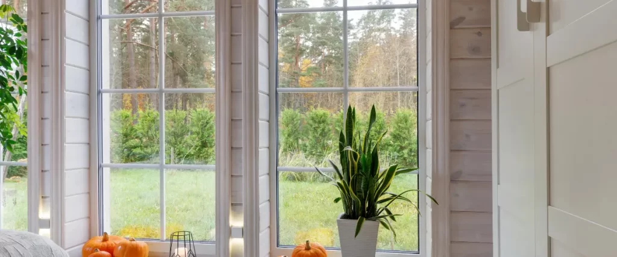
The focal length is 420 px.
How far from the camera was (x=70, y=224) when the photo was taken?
6.89ft

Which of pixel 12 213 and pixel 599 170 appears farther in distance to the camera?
pixel 12 213

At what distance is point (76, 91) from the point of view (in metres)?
2.14

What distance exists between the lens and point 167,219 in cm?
219

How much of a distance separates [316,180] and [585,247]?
1.43 meters

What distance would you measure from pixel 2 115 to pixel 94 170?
0.57m

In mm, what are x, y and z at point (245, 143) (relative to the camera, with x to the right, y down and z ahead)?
(-292, 70, 1949)

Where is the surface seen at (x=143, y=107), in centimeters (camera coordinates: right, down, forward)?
(-86, -11, 220)

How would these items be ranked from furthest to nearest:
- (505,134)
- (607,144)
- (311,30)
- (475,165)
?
1. (311,30)
2. (475,165)
3. (505,134)
4. (607,144)

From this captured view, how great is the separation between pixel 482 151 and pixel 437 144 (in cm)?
19

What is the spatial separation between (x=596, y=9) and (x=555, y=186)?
0.38m

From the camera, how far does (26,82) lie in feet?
7.36

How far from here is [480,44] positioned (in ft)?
5.87

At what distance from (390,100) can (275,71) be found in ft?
1.96

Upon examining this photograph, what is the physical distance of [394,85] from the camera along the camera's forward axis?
2.06m

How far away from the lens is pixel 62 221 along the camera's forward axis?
6.75 feet

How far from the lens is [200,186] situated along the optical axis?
215cm

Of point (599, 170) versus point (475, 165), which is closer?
point (599, 170)

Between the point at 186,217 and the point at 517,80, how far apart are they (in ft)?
5.53

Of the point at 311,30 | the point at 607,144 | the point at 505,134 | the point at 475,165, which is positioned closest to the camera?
the point at 607,144

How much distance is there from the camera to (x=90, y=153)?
2225 mm

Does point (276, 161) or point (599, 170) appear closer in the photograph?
point (599, 170)

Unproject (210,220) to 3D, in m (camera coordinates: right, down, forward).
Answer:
(-0.50, 0.47, 2.15)
